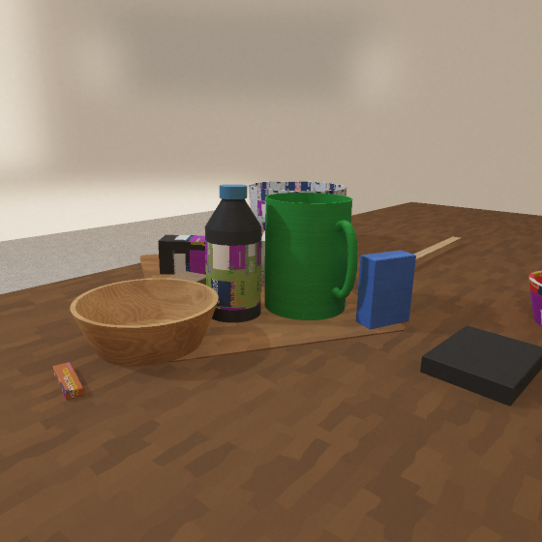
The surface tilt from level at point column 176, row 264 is 90 deg.
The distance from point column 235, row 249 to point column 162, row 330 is 0.130 metres.
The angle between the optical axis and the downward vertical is 74 deg.
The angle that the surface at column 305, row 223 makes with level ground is 90 deg.
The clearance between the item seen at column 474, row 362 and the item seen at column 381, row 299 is 0.062 metres.
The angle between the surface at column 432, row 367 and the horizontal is 90 deg.
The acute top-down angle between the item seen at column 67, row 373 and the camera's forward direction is 35 deg.
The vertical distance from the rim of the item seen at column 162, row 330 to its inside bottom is 0.041 metres.
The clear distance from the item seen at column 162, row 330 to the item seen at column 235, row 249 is 0.011 metres.
